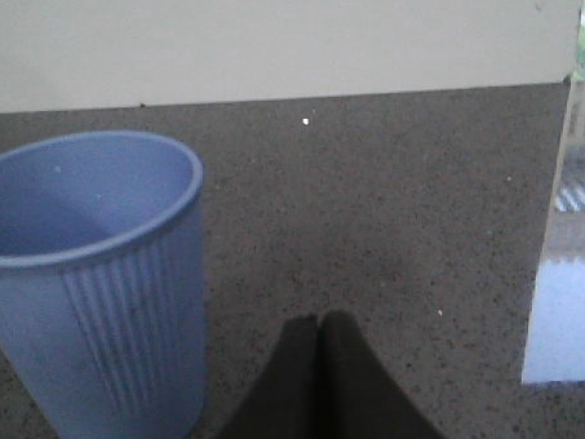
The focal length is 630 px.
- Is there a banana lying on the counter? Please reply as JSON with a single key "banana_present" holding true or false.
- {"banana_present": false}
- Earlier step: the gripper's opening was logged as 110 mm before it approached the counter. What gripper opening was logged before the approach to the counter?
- The gripper's opening was logged as 110 mm.
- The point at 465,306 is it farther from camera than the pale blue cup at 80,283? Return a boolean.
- true
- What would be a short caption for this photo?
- Blue ribbed container on a speckled countertop
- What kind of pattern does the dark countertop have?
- Small light speckles
